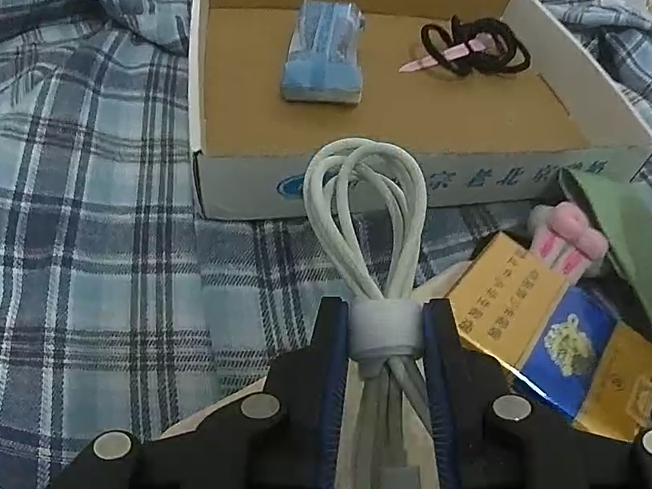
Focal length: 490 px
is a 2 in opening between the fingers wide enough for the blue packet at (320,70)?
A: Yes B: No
A: Yes
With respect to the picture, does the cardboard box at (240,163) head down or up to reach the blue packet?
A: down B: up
B: up
